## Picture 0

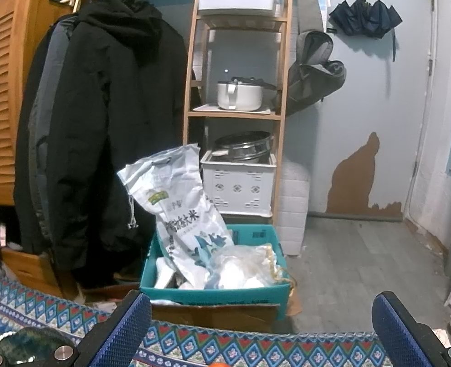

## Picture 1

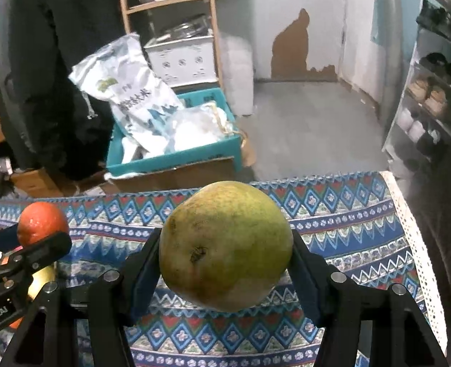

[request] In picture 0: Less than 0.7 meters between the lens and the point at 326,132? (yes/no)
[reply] no
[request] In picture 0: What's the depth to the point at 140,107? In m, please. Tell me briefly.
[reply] The depth of the point at 140,107 is 0.72 meters.
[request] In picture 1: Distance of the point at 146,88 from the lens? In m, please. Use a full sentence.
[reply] The range from the camera to the point at 146,88 is 0.57 meters.
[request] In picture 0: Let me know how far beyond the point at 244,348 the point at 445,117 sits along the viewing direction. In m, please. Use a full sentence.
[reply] The extra depth of the point at 445,117 over the point at 244,348 is 0.85 meters.
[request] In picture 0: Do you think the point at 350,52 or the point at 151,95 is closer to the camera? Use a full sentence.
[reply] Of the point at 151,95 and the point at 350,52, the one nearer the lens is the point at 151,95.
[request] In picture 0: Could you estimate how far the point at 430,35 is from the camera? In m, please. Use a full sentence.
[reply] The estimated depth of the point at 430,35 from the camera is 1.24 meters.
